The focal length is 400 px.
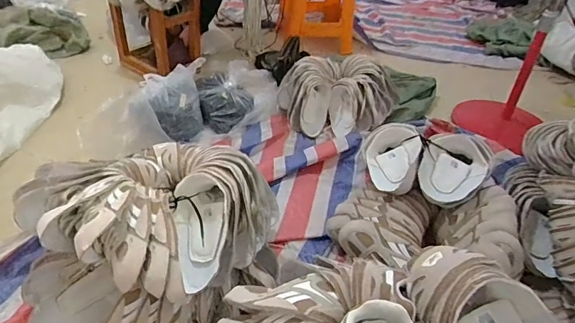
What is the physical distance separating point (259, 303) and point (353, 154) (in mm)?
777

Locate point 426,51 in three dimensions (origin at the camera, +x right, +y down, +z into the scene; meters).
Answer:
(0.734, -0.580, 2.132)

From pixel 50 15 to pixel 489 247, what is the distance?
192.7 cm

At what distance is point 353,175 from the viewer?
1.339m

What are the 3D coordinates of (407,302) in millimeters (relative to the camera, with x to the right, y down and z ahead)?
(181, 212, 610)

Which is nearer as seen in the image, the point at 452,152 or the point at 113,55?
the point at 452,152

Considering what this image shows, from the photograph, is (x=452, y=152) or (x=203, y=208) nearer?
(x=203, y=208)

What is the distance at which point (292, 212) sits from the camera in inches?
48.06

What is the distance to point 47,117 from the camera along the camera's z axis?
1476 mm

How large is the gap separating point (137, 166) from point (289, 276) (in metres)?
0.449

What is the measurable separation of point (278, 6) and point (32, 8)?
3.758ft

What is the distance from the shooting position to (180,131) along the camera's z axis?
4.530 ft

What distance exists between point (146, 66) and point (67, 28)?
45.1 centimetres

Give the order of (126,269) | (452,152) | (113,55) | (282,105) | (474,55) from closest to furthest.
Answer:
(126,269) < (452,152) < (282,105) < (113,55) < (474,55)

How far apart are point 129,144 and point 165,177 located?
0.863ft

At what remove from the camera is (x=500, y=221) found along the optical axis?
0.921m

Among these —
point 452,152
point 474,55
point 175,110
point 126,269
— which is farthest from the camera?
point 474,55

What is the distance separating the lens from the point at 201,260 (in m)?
0.842

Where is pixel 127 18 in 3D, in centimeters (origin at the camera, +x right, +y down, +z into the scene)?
(-70.4, -62.6, 177.3)

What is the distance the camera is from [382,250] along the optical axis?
37.39 inches

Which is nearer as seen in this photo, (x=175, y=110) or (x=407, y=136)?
(x=407, y=136)

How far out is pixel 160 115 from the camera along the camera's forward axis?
1348 mm

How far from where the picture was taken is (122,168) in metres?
0.954
